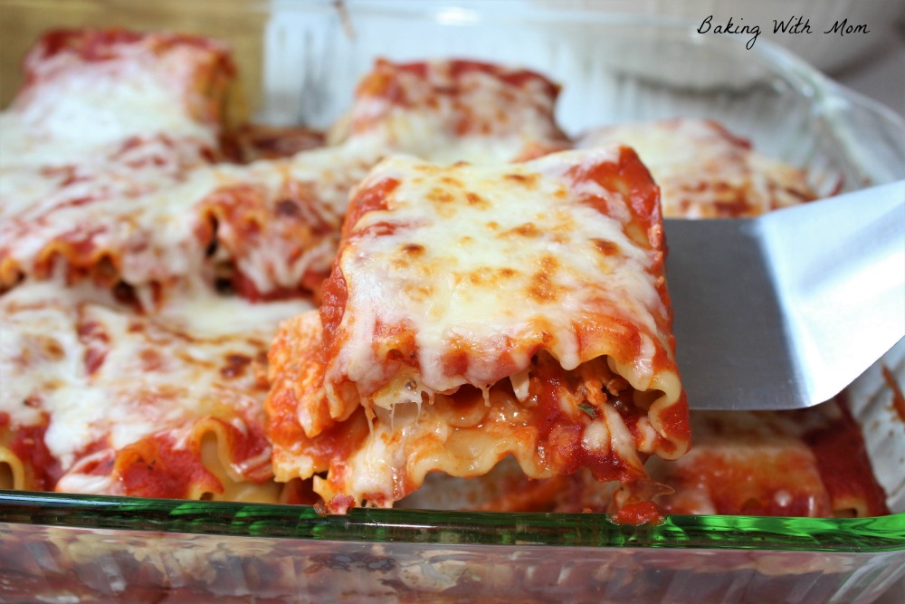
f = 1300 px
> Is the lasagna roll up @ (484, 329) more than 40 mm wide, edge to edge? (Y/N)
Y
